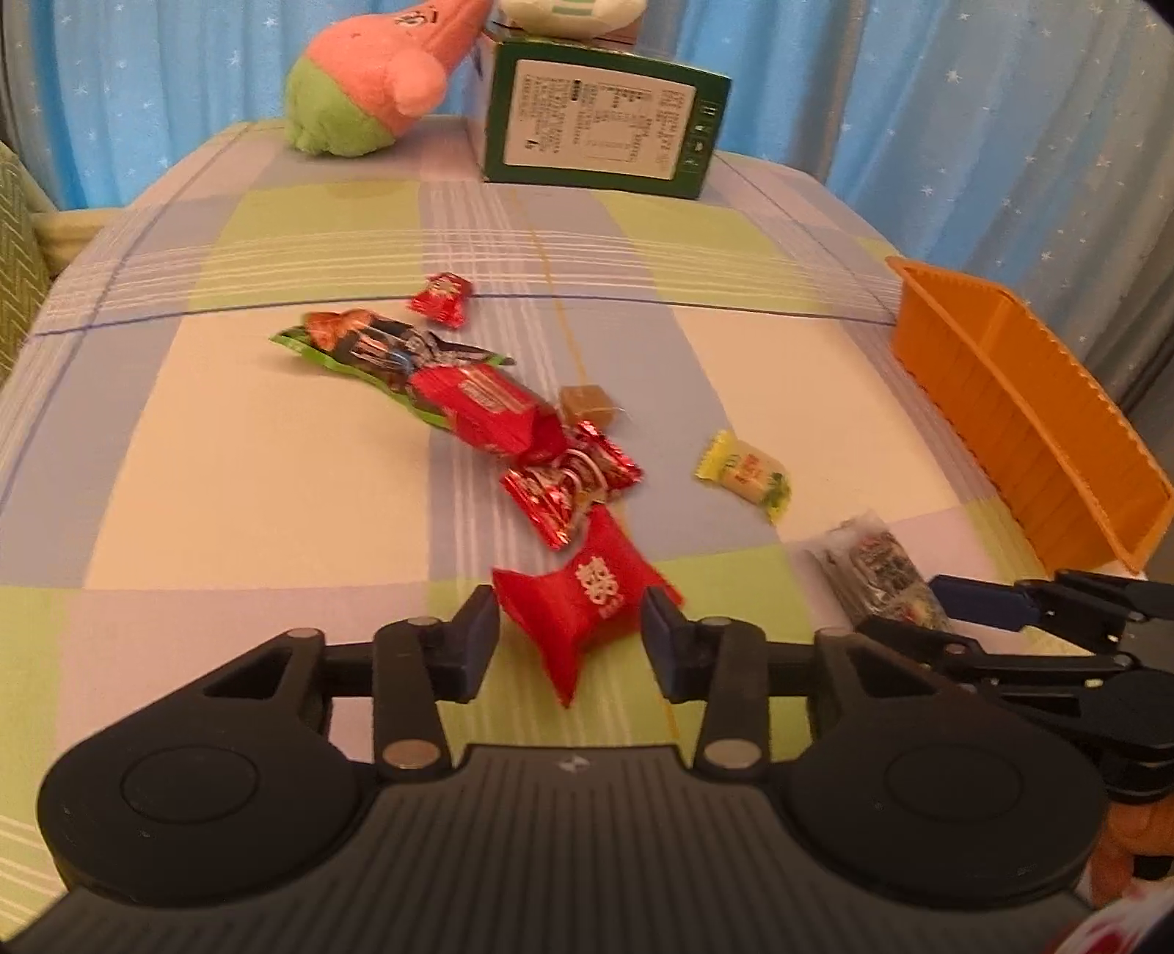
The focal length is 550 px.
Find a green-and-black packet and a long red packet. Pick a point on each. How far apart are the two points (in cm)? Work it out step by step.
Green-and-black packet: pixel (367, 349), depth ~ 23.3 cm
Long red packet: pixel (485, 408), depth ~ 19.2 cm
Offset across the image ~ 6.9 cm
Depth offset = 23.3 - 19.2 = 4.1 cm
Total distance = sqrt(offset across the image**2 + depth offset**2) = sqrt(6.9**2 + 4.1**2) = 8.0 cm
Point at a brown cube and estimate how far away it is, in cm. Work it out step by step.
Pixel: (585, 401)
Edge pixels: (558, 401), (621, 411)
Size in pixels = sqrt((621 - 558)**2 + (411 - 401)**2) = 64 px
True size ~ 2.8 cm
Distance from the camera = focal length * true size / size in pixels = 550 * 2.8 / 64 = 24.1 cm
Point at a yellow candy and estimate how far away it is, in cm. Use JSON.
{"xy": [745, 470], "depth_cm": 23.8}
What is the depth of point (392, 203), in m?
0.363
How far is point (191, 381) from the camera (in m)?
0.225
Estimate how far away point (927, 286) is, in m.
0.344
